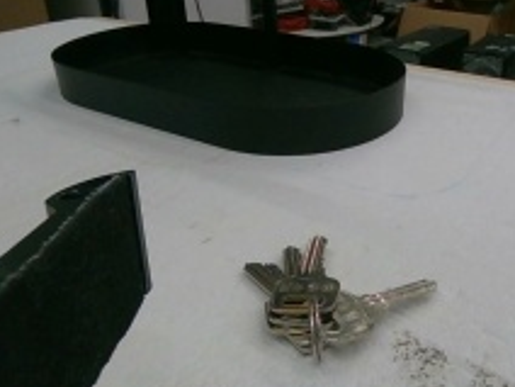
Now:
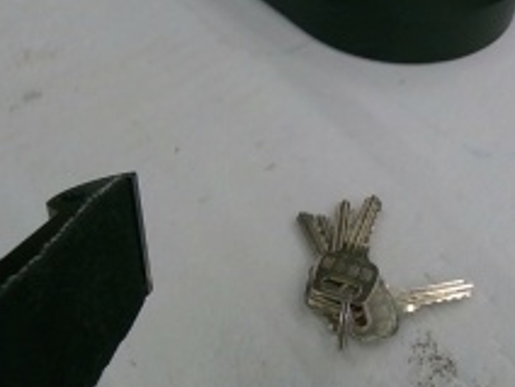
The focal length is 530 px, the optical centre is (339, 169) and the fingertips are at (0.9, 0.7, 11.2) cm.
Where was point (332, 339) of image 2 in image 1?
[306, 360]
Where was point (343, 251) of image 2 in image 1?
[299, 276]
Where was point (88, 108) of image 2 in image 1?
[2, 230]
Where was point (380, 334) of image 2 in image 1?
[355, 331]
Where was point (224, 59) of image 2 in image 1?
[146, 175]
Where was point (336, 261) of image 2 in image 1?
[293, 284]
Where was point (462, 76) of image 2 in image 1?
[374, 153]
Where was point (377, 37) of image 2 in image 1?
[290, 130]
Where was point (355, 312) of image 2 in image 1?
[325, 320]
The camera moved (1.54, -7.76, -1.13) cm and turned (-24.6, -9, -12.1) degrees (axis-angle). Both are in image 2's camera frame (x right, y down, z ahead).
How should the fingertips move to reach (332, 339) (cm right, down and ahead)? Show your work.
Same point in image 1: (306, 360)
Lens distortion: small
Without the rotation = (306, 360) rotated by (24.6, 9, 12.1) degrees = (376, 124)
Parallax in y = 124 − 339 = -215 px
Pixels from centre = 124 − 169 = -45 px
Depth = (focal length × move down − pixels from centre × move ahead) ÷ parallax = (530 × (-7.76) − (-45) × (-1.13)) ÷ (-215) = (-4112.8 − 50.85) ÷ (-215) = -4163.65 ÷ (-215) = 19.4 cm
Right of the camera = (x − centre x) × depth ÷ focal length = (332 − 339) × 19.4 ÷ 530 = -0.3 cm
Down from the camera = (y − centre y) × depth ÷ focal length = (339 − 169) × 19.4 ÷ 530 = 6.2 cm
From the fingertips = (right, down, depth) − fingertips = (-0.3, 6.2, 19.4) − (0.9, 0.7, 11.2) = (-1.2, 5.5, 8.2) cm
Between the fingers? no
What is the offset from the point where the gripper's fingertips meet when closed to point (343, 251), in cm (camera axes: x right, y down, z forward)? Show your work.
Same point in image 1: (299, 276)
Lens distortion: small
Without the rotation = (299, 276) rotated by (24.6, 9, 12.1) degrees = (386, 44)
Parallax in y = 44 − 251 = -207 px
Pixels from centre = 44 − 169 = -125 px
Depth = (focal length × move down − pixels from centre × move ahead) ÷ parallax = (530 × (-7.76) − (-125) × (-1.13)) ÷ (-207) = (-4112.8 − 141.25) ÷ (-207) = -4254.05 ÷ (-207) = 20.6 cm
Right of the camera = (x − centre x) × depth ÷ focal length = (343 − 339) × 20.6 ÷ 530 = 0.2 cm
Down from the camera = (y − centre y) × depth ÷ focal length = (251 − 169) × 20.6 ÷ 530 = 3.2 cm
From the fingertips = (right, down, depth) − fingertips = (0.2, 3.2, 20.6) − (0.9, 0.7, 11.2) = (-0.7, 2.5, 9.4) cm
Between the fingers? no
